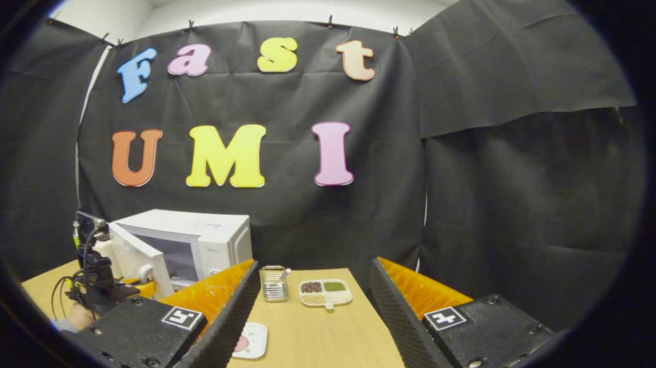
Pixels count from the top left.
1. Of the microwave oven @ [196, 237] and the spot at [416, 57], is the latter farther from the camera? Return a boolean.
True
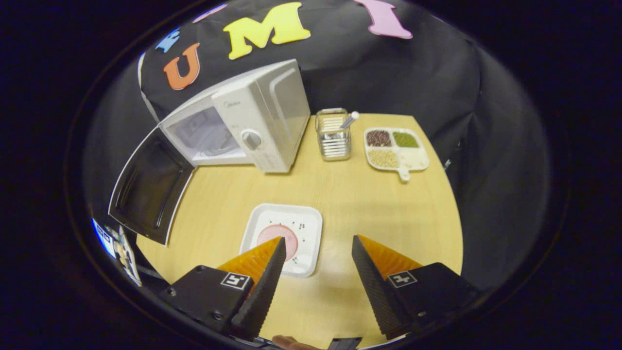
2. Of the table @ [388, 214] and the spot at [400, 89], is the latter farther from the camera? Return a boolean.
True
